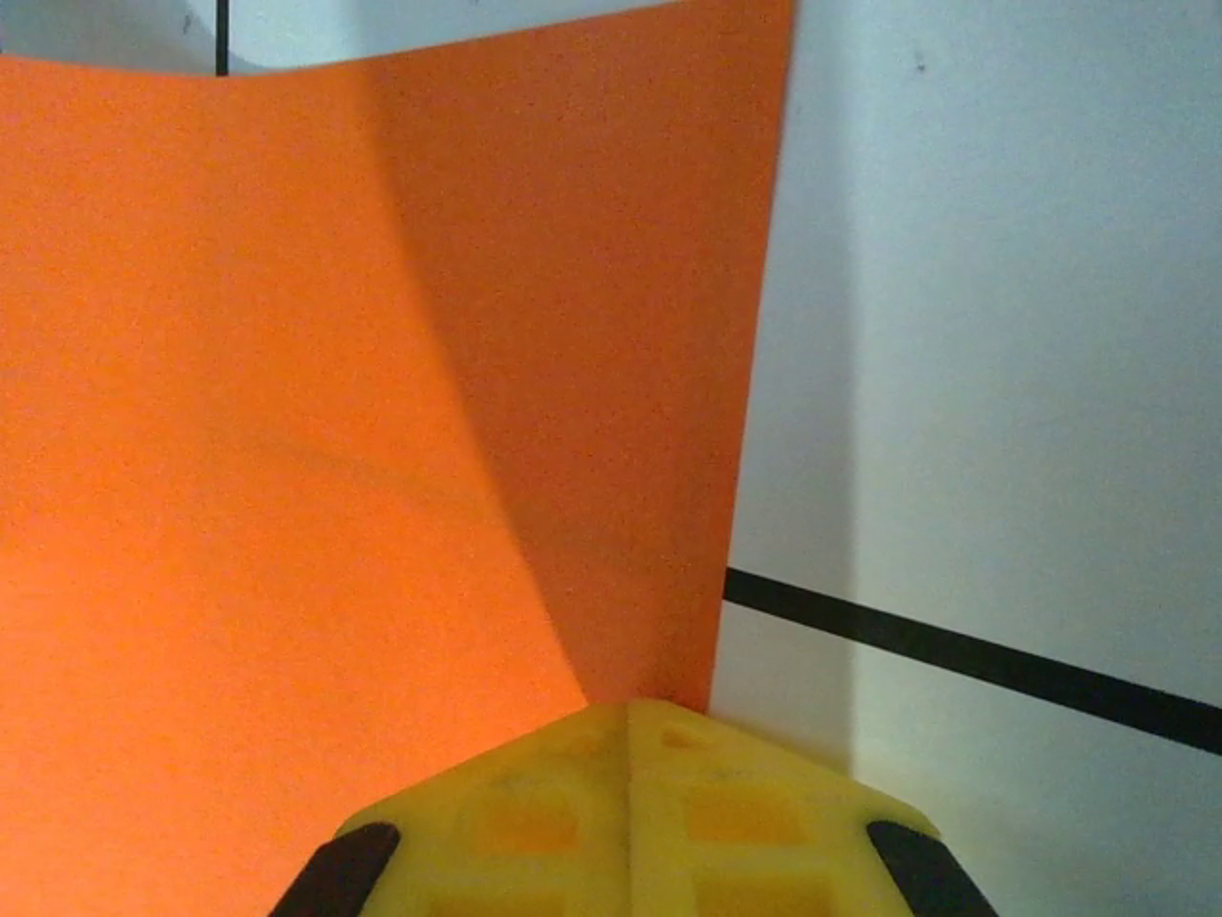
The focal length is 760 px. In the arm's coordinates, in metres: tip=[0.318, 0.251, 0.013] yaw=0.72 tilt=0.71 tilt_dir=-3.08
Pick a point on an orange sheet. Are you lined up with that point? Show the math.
Orange sheet: at (375, 342)
Spot straight below the gripper: (637, 738)
Gap right in the image ≈ -0.045 m
Gap up in the image ≈ 0.052 m
Image right, in the arm's axes = (cos(yaw), sin(yaw)) = (cos(0.72), sin(0.72)) = (0.752, 0.659)
Image up, in the arm's axes = (-sin(yaw), cos(yaw)) = (-0.659, 0.752)
Move = gap right * image right + gap up * image up = -0.045 * (0.752, 0.659) + 0.052 * (-0.659, 0.752) = (-0.068, 0.009) m
Target = tip + move = (0.318, 0.251) + (-0.068, 0.009) = (0.250, 0.260) m
Distance to move = sqrt((-0.068)^2 + 0.009^2) = 0.069 m
Lined up (within 0.02 m)? 0.069 >= 0.02, so no
